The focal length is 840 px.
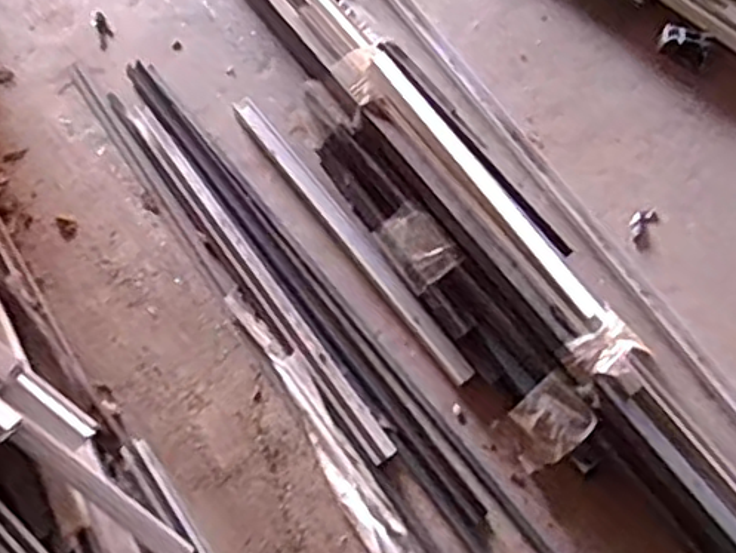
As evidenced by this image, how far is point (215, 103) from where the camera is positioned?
126.5 centimetres

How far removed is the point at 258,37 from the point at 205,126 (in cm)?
18.0

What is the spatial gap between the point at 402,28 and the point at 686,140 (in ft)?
1.556

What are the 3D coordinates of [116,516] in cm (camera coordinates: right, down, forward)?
(-29.6, 27.9, 100.8)

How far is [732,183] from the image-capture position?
1.268 metres

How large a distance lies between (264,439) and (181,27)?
2.175ft

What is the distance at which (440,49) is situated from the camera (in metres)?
1.317

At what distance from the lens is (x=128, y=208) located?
120.2cm

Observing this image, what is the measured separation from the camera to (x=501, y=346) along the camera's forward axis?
1.078 metres

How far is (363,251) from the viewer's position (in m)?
1.168

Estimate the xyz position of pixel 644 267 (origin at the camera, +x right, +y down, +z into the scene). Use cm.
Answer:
(39.7, -1.6, 121.2)

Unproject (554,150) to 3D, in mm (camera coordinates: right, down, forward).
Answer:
(283, -194, 1270)

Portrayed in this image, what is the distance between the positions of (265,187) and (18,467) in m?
0.488

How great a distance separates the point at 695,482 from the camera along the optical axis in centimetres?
100.5

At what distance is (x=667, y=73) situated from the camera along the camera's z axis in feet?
4.353

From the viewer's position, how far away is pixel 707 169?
127.3 centimetres

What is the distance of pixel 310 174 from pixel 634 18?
1.941ft
